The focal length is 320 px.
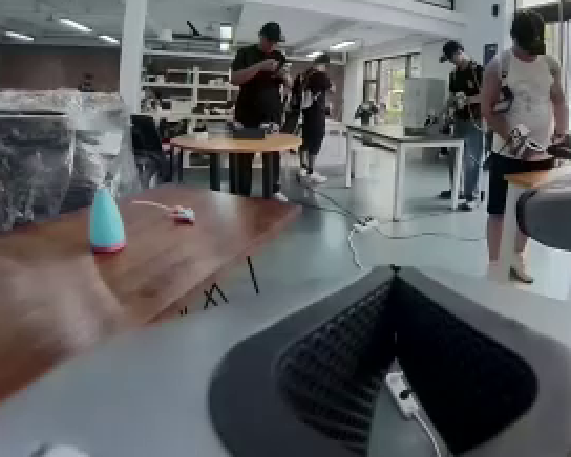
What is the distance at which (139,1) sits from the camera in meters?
3.299

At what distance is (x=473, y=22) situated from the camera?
3719 millimetres

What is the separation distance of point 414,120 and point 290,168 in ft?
8.886

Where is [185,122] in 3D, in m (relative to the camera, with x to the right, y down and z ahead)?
(-1.361, -1.306, 4.171)

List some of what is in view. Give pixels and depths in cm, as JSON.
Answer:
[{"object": "bottle", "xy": [106, 221], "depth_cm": 75.1}]

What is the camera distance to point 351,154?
355.2 centimetres

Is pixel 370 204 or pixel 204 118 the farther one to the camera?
pixel 204 118

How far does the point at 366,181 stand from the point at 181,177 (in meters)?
2.107

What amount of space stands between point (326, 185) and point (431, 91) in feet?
9.182

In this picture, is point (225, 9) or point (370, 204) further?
point (225, 9)

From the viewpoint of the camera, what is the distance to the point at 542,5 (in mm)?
2625

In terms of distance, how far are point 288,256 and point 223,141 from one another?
0.912 metres

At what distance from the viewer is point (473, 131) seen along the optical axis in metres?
2.448

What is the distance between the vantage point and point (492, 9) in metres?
3.278

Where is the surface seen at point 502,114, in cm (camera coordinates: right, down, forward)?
(111.1, -54.1, 130.6)

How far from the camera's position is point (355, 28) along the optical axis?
429.8 centimetres

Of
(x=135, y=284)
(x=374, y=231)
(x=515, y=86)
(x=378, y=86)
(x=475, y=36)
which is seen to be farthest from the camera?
(x=378, y=86)

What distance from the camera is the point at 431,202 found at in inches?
121.89
